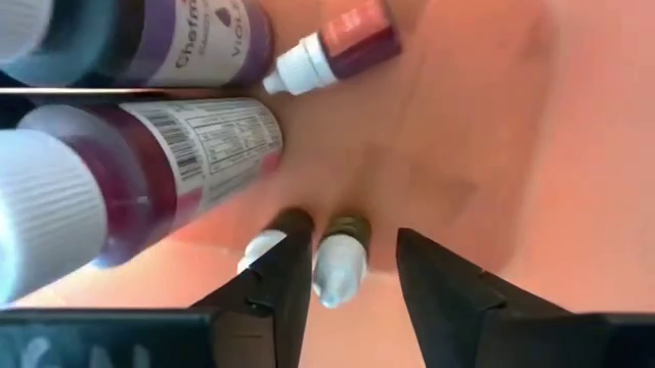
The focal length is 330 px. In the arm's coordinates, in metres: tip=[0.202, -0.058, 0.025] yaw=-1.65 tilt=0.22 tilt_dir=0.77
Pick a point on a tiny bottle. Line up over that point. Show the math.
Tiny bottle: pixel (338, 271)
Spot straight below the gripper: (364, 227)
Gap right in the picture ≈ -0.007 m
Gap up in the picture ≈ -0.009 m
Picture right, in the arm's axes = (cos(yaw), sin(yaw)) = (cos(-1.65), sin(-1.65)) = (-0.079, -0.997)
Picture up, in the arm's axes = (-sin(yaw), cos(yaw)) = (0.997, -0.079)
Move = gap right × picture right + gap up × picture up = -0.007 × (-0.079, -0.997) + (-0.009) × (0.997, -0.079) = (-0.008, 0.008) m
New position = tip + move = (0.202, -0.058) + (-0.008, 0.008) = (0.194, -0.050) m
Distance to move = √((-0.008)² + 0.008²) = 0.011 m
Lined up already (within 0.02 m)? 0.011 < 0.02, so yes
